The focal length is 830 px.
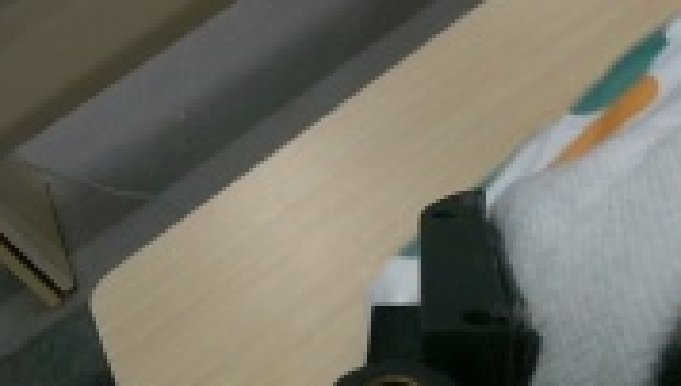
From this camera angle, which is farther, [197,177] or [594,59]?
[197,177]

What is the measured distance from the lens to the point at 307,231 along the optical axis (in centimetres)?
52.7

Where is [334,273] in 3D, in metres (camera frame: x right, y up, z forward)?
(-0.002, -0.047, 0.486)

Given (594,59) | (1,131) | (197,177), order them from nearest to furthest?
1. (594,59)
2. (1,131)
3. (197,177)

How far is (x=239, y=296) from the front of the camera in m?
0.509

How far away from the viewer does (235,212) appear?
577 mm

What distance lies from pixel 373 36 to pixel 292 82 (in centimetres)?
22.6

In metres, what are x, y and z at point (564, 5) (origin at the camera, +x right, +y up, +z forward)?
(0.161, 0.134, 0.580)

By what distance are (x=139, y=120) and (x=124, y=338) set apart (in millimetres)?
1799

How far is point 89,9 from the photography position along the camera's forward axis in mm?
1601

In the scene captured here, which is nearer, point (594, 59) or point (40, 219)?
point (594, 59)

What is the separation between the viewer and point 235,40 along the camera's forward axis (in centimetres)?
236.8

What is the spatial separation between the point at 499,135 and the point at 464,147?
23 millimetres

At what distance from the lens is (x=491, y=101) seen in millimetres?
537

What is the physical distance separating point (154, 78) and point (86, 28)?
802mm

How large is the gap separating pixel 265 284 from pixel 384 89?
0.181 meters

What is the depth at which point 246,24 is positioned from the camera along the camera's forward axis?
242.0cm

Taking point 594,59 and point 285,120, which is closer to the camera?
point 594,59

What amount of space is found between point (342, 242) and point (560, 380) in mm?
424

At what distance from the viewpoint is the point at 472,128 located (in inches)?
20.68

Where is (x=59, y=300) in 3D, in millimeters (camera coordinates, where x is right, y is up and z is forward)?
(-574, -223, 1800)

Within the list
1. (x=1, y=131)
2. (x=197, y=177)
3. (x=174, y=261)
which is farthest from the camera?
(x=197, y=177)

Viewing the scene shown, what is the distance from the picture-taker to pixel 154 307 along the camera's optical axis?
540 millimetres
